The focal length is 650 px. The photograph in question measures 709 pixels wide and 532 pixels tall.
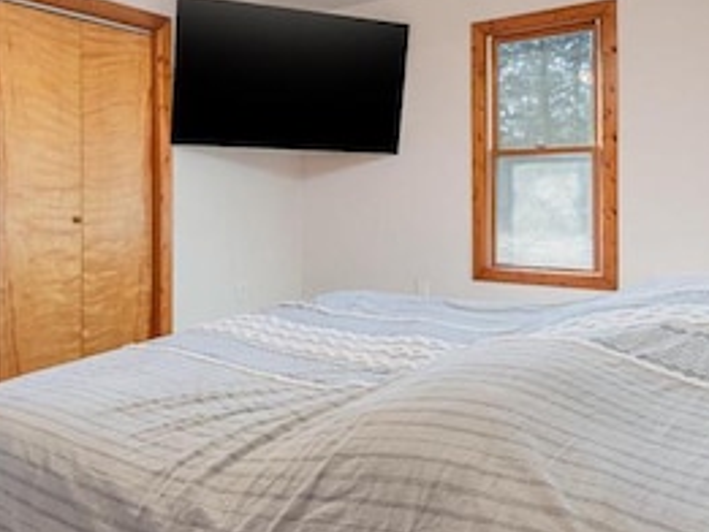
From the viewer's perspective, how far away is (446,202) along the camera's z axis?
4.32 metres

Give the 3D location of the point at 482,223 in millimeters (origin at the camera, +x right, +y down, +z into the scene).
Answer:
(823, -293, 4175)

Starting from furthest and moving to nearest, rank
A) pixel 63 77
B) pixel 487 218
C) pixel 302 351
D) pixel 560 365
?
1. pixel 487 218
2. pixel 63 77
3. pixel 302 351
4. pixel 560 365

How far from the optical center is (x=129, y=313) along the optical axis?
4.03m

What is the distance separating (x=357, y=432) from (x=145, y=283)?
3.29 m

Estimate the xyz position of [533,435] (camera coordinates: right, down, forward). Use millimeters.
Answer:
(264, 242, 980)

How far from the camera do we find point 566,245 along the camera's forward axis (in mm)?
3969

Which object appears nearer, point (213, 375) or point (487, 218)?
point (213, 375)

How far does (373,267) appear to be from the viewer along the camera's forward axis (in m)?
4.73

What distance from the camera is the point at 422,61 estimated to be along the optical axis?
4326mm

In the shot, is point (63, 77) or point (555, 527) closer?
point (555, 527)

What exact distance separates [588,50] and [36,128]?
124 inches

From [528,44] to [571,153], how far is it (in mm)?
748

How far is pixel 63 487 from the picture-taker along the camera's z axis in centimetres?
135

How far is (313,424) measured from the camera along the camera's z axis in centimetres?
136

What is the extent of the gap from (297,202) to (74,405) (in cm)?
366

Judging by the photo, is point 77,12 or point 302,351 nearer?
point 302,351

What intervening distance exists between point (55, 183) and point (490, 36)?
275cm

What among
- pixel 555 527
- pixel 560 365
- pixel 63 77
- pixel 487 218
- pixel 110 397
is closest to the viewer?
pixel 555 527

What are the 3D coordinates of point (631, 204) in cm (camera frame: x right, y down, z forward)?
(155, -36, 363)

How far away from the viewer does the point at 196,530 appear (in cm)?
115

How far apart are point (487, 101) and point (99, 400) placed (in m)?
3.24

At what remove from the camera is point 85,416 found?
4.86ft
